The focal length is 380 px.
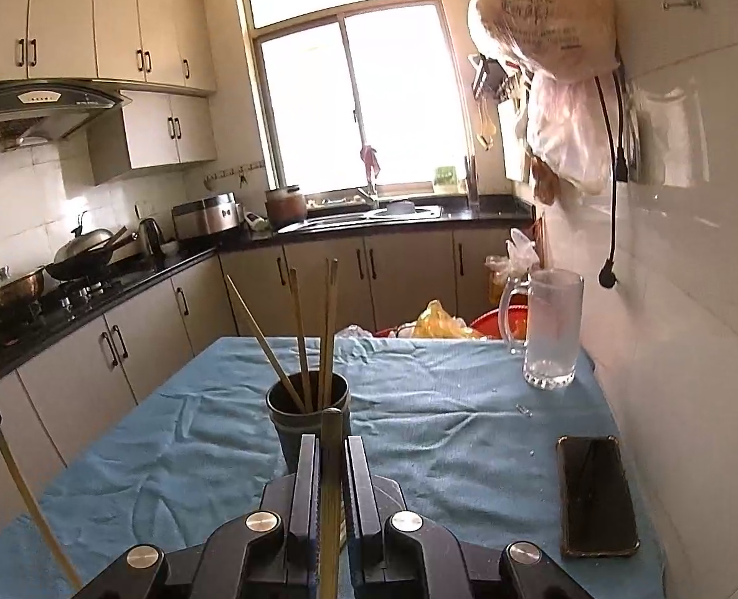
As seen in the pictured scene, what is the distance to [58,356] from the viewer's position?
876 millimetres

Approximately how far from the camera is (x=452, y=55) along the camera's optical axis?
173.2cm

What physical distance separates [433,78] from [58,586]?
2369 millimetres

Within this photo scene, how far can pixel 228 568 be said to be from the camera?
5.4cm

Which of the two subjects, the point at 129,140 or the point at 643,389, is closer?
the point at 643,389

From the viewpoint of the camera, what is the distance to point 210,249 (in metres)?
1.70

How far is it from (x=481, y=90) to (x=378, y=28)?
2.541 feet

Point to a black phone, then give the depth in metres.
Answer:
[596,496], 0.291 metres

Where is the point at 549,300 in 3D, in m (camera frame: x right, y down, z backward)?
(0.237, -0.005, -0.463)

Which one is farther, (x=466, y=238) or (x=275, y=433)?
(x=466, y=238)

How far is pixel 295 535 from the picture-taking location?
0.07 m

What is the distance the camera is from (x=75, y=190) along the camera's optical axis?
1.42 meters

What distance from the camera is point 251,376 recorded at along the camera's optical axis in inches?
24.09

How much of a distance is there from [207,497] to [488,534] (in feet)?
0.97

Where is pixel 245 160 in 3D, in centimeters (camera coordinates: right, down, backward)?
(-72.7, -86.6, -214.4)

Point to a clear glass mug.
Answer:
(550, 328)

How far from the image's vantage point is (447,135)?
6.478 ft

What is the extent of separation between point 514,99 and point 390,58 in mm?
896

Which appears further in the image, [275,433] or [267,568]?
[275,433]
